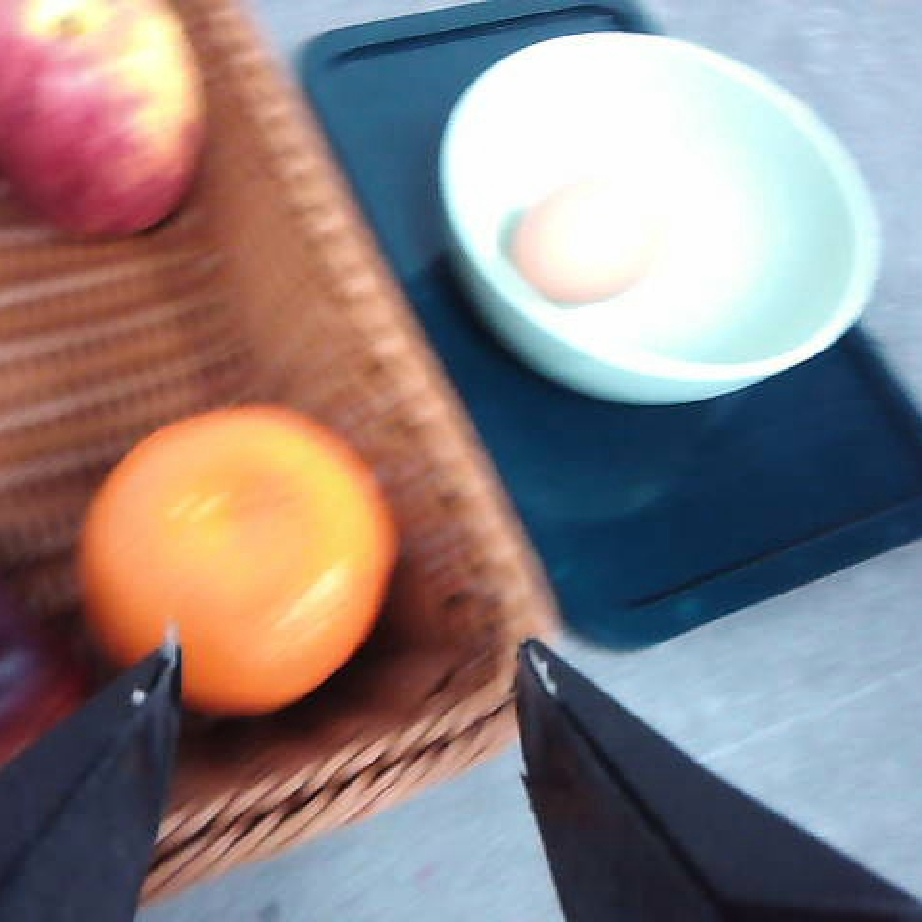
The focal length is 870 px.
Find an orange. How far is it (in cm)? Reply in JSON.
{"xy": [241, 529], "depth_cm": 20.5}
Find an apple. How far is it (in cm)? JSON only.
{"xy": [77, 91], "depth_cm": 24.4}
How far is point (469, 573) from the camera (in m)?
0.220
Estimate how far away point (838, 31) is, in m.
0.420
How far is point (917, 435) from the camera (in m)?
0.322
